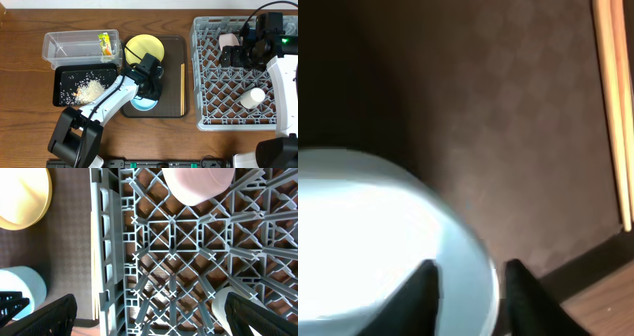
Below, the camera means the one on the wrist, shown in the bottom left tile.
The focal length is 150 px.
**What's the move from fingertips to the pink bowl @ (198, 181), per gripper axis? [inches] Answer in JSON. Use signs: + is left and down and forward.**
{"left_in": -2.4, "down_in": -2.8, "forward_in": 5.0}

